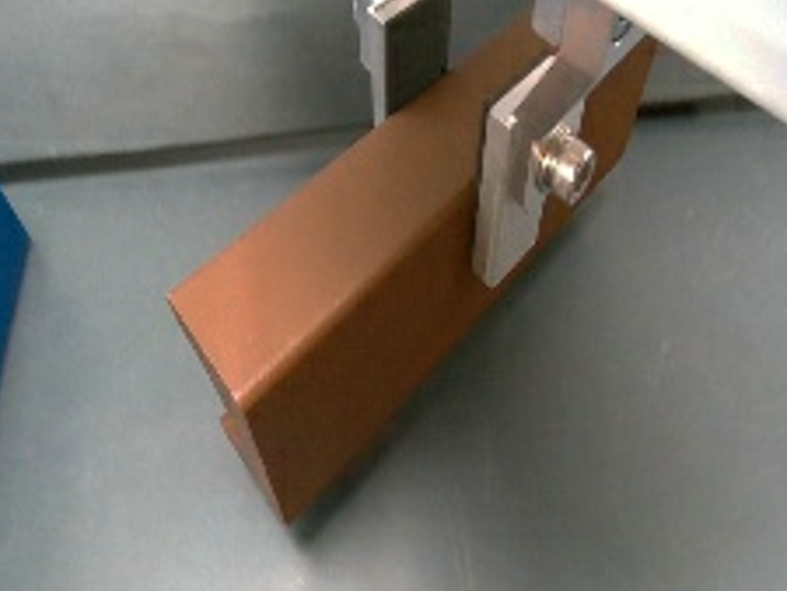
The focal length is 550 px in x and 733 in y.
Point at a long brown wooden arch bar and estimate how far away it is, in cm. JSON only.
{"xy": [313, 326], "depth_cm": 12.0}
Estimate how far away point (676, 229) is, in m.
0.21
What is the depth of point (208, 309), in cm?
12.1
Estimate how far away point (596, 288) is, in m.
0.19
